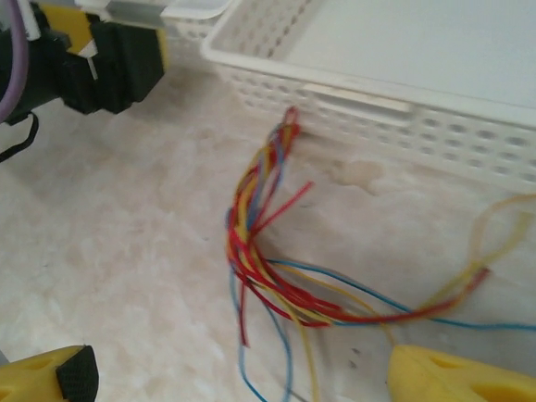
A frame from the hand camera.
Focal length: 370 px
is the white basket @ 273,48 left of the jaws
no

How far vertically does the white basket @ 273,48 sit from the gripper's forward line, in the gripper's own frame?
0.075 meters up

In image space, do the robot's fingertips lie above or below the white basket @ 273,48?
below

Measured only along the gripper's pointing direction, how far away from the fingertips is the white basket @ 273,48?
0.307 meters

